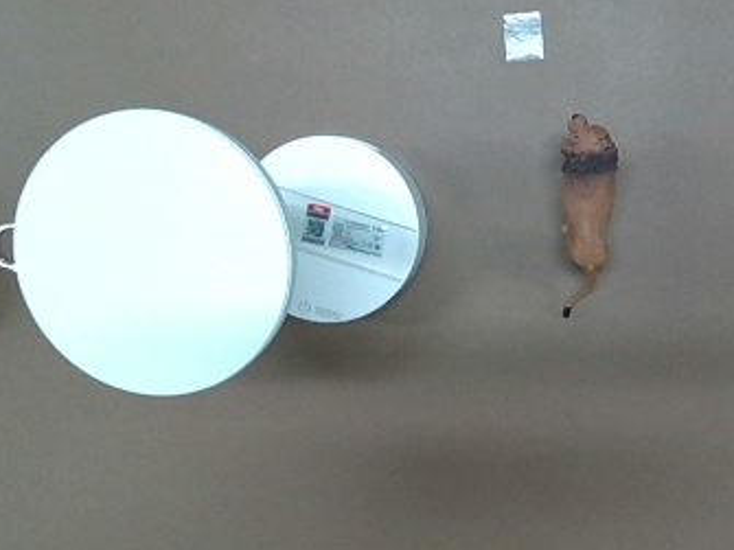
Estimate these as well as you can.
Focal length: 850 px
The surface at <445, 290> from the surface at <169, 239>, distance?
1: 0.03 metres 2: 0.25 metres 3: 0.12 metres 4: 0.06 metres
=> 2
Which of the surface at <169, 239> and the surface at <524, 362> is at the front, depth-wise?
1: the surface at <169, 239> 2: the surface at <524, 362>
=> 1
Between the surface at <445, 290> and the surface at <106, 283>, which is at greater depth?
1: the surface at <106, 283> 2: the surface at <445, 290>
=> 2
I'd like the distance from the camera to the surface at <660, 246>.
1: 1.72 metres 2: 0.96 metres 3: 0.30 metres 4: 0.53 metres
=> 4
